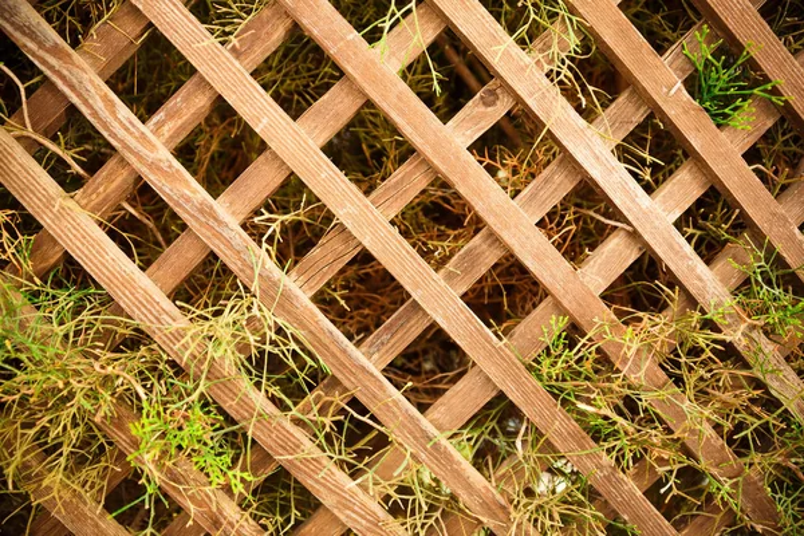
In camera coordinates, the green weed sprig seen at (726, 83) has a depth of 0.58 m.
